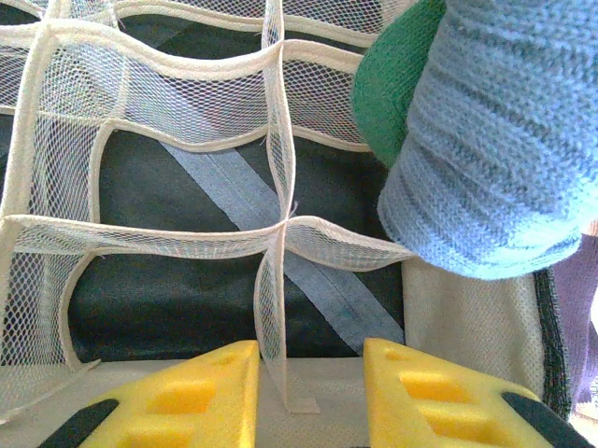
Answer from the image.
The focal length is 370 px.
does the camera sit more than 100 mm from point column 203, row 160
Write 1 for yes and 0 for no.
1
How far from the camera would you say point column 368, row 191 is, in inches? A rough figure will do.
8 in.
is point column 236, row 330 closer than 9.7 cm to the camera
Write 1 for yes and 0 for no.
0
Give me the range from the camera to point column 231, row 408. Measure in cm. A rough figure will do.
7 cm.
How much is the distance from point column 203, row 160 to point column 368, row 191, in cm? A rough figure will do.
9 cm.
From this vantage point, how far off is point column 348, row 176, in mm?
209 mm.
